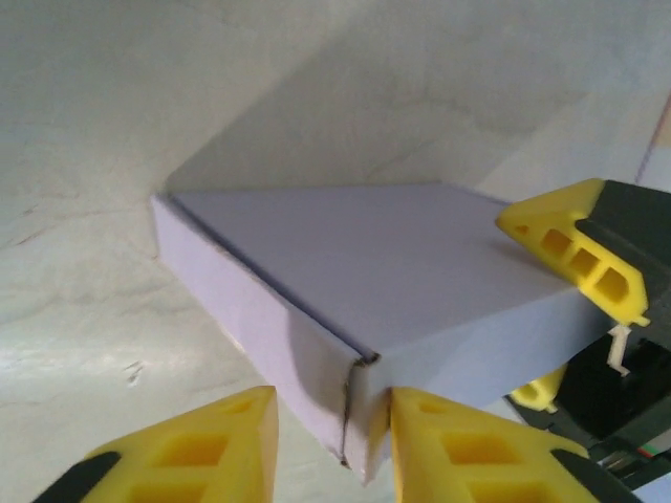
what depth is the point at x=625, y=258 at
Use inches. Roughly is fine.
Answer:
5 inches
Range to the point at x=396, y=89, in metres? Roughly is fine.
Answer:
0.25 metres
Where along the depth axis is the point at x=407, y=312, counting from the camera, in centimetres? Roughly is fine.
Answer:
10 centimetres
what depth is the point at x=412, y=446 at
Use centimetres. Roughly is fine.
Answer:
7 centimetres
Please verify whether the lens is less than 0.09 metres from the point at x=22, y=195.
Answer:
no
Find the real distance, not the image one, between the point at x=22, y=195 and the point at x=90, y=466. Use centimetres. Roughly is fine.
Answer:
13 centimetres
